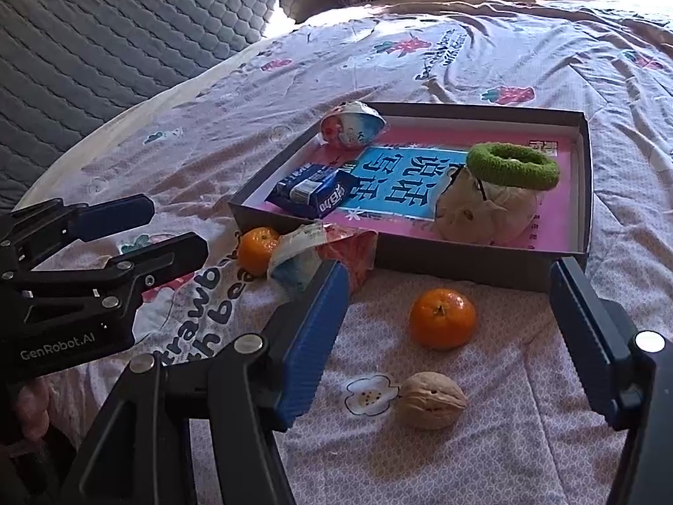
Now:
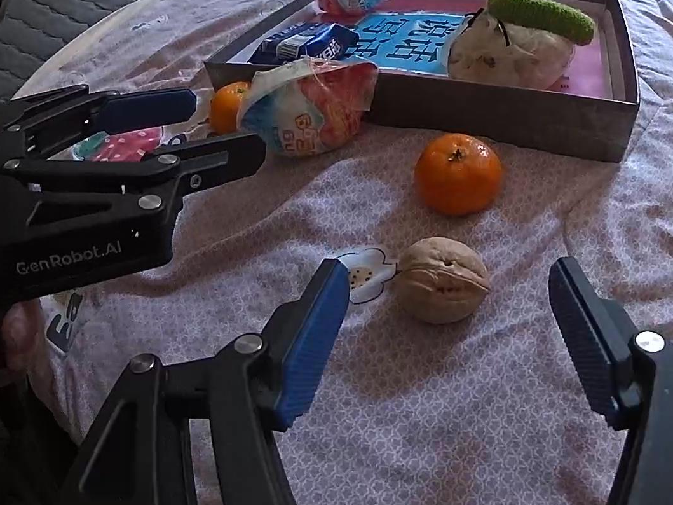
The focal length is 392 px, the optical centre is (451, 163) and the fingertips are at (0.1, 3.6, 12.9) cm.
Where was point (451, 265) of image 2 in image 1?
[436, 393]
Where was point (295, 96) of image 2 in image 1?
[314, 259]
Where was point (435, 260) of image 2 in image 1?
[424, 390]
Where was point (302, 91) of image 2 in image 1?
[319, 255]
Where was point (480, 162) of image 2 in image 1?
[457, 314]
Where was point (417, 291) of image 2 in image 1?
[412, 410]
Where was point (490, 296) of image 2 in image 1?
[467, 410]
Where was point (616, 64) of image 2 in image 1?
[581, 200]
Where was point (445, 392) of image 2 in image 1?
[435, 475]
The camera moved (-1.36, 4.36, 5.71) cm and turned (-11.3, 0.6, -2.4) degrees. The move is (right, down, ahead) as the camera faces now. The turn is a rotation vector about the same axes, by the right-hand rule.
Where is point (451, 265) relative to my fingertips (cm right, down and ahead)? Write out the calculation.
Same point in image 1: (436, 393)
Lens distortion: too large to triangulate
Depth by eye ≈ 13.6 cm
Right of the camera = (x - centre x) × depth / focal length = (451 - 451) × 13.6 / 392 = 0.0 cm
Down from the camera = (y - centre y) × depth / focal length = (265 - 163) × 13.6 / 392 = 3.5 cm
From the fingertips = (right, down, depth) - fingertips = (0.0, 3.5, 13.6) - (0.1, 3.6, 12.9) = (-0.1, -0.1, 0.7) cm
Would closing now pinch that exact spot? maybe
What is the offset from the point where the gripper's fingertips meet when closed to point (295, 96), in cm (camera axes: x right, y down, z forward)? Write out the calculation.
Same point in image 1: (314, 259)
Lens distortion: too large to triangulate
Depth by eye ≈ 17.6 cm
Right of the camera ≈ -7.5 cm
Down from the camera ≈ -3.3 cm
From the fingertips = (right, down, depth) - fingertips = (-7.5, -3.3, 17.6) - (0.1, 3.6, 12.9) = (-7.6, -6.9, 4.7) cm
Would closing now pinch that exact spot? no
